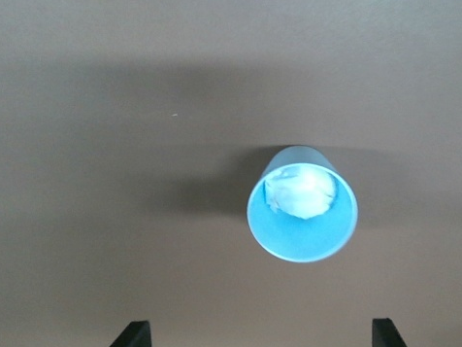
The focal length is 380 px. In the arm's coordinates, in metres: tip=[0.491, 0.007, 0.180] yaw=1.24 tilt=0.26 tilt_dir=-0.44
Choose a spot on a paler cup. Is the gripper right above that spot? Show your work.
Paler cup: at (302, 203)
Going straight down, the gripper lands at: (277, 192)
Offset right in the image ≈ 0.020 m
Offset up in the image ≈ -0.010 m
Image right, in the arm's axes = (cos(yaw), sin(yaw)) = (cos(1.24), sin(1.24)) = (0.325, 0.946)
Image up, in the arm's axes = (-sin(yaw), cos(yaw)) = (-0.946, 0.325)
Move = offset right · image right + offset up · image up = 0.020 · (0.325, 0.946) + (-0.010) · (-0.946, 0.325) = (0.016, 0.016) m
Target = tip + move = (0.491, 0.007) + (0.016, 0.016) = (0.507, 0.023) m
Distance to move = √(0.016² + 0.016²) = 0.023 m
Lined up (within 0.02 m)? 0.023 ≥ 0.02, so no
